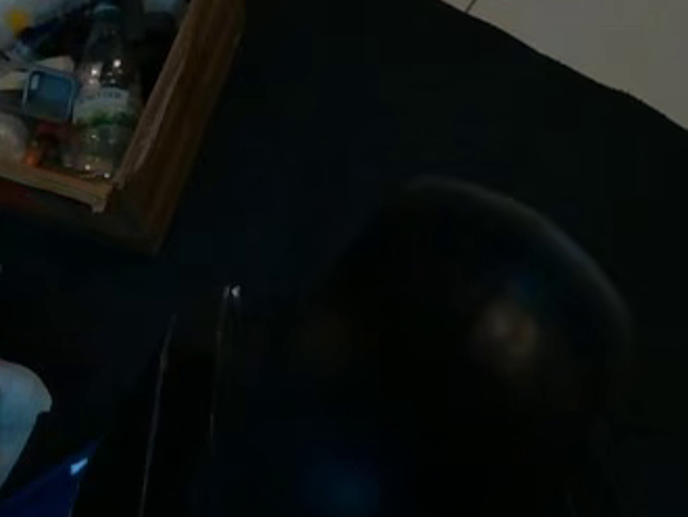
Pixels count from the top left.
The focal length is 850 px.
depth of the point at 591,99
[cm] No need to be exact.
about 73 cm
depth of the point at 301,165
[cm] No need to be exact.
about 71 cm
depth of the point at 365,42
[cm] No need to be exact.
about 75 cm
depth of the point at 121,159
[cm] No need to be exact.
about 61 cm
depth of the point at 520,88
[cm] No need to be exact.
about 74 cm
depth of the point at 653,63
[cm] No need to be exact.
about 74 cm
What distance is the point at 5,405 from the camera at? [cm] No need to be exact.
about 61 cm
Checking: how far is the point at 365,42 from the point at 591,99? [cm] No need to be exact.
about 20 cm
